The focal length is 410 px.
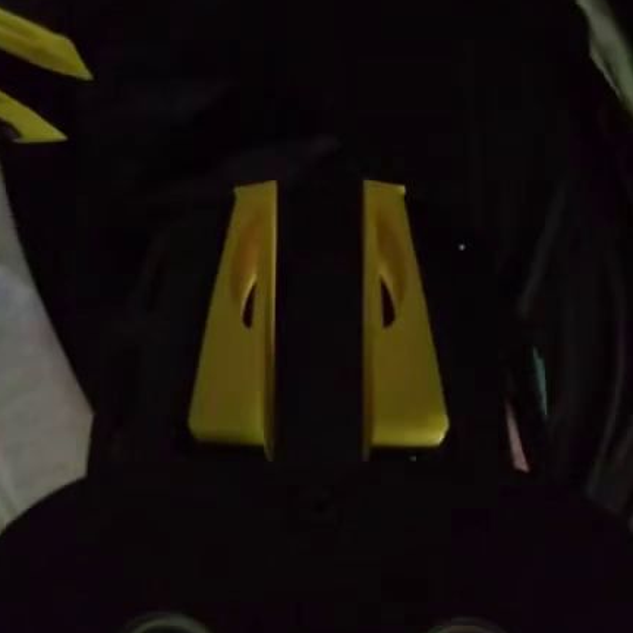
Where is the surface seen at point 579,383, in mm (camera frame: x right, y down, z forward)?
(216, 68, 308)

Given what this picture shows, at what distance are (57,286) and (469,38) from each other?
0.425 metres

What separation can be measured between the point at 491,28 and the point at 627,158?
0.182 m

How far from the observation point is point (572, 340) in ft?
1.005

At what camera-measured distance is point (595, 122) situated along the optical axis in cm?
29.8

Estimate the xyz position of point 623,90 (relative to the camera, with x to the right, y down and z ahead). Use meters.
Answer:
(0.308, -0.198, 0.291)

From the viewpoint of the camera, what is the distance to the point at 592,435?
12.21 inches

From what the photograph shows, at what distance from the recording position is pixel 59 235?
0.995 feet

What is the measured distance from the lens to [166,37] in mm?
294

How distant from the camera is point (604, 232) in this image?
0.303m

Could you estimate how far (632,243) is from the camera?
30.3cm

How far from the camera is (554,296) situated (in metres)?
0.305

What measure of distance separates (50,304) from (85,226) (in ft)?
0.240

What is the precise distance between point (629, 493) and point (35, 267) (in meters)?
0.565

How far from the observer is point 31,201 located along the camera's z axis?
0.991ft

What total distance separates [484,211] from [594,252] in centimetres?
11.1

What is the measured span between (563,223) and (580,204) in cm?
2.7

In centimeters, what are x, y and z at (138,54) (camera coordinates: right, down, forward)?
(-16.6, -22.5, 29.5)
